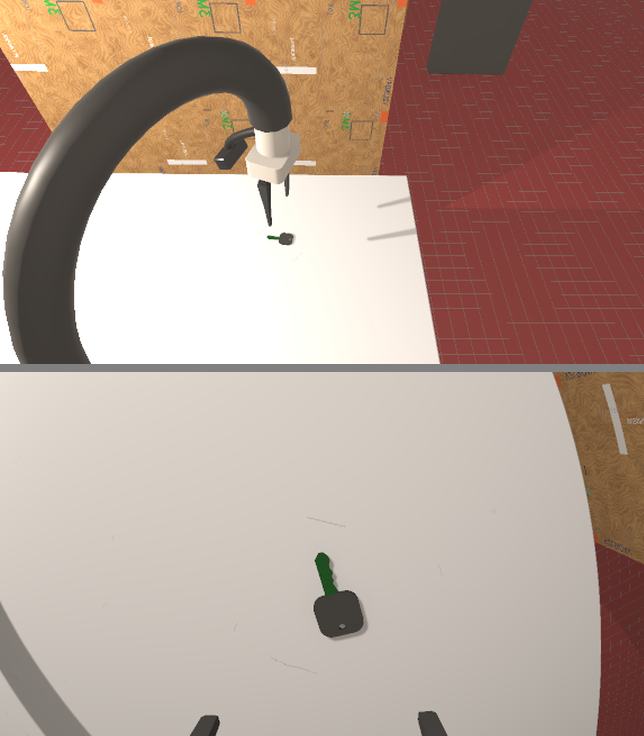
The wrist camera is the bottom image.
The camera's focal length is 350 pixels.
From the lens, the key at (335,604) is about 194mm away.
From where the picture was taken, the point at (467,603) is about 192mm away.
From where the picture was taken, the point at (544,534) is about 178mm away.
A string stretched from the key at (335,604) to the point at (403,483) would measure 75mm.
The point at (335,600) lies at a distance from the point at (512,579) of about 105mm.
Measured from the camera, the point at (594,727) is 215mm away.
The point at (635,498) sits 446mm from the camera.
